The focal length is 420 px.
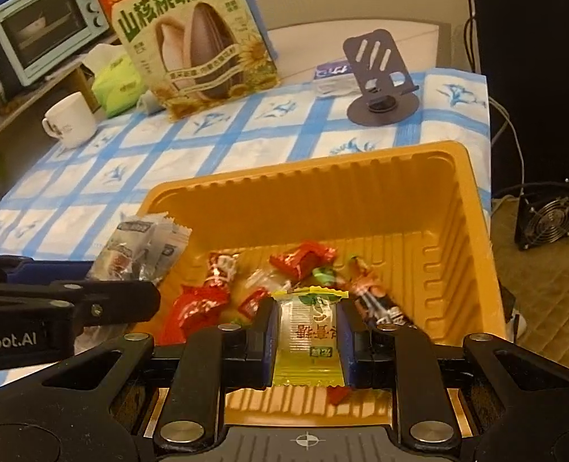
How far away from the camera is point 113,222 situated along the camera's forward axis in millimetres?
498

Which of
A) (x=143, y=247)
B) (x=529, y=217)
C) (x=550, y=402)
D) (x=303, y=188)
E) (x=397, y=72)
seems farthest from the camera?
(x=529, y=217)

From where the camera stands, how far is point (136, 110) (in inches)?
30.83

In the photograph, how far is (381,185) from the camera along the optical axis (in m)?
0.323

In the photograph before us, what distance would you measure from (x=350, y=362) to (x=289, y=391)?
0.191 meters

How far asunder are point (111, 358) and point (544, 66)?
3.133 ft

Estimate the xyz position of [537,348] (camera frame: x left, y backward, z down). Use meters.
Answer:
(-0.372, -0.536, 0.182)

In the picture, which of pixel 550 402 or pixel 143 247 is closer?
pixel 550 402

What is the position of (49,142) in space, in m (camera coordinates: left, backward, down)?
(0.996, -1.575, -0.357)

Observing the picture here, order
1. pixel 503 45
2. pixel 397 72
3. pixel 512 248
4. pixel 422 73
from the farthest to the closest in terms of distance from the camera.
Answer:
pixel 503 45 > pixel 512 248 > pixel 422 73 > pixel 397 72

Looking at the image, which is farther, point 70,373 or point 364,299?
point 364,299

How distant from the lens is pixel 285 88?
623mm

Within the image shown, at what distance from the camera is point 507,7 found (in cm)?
68.8

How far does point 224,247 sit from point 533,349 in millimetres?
476

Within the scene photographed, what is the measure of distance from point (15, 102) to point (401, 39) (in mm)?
1176

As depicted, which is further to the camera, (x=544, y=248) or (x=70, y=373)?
(x=544, y=248)

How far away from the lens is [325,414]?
0.816 ft

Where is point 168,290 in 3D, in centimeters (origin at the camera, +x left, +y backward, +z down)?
(10.1, -36.0, 5.3)

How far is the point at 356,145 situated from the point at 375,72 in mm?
86

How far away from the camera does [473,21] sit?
0.782 m

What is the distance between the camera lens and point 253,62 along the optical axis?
607mm

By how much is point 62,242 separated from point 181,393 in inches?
20.28

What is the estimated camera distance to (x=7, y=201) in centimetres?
69.2
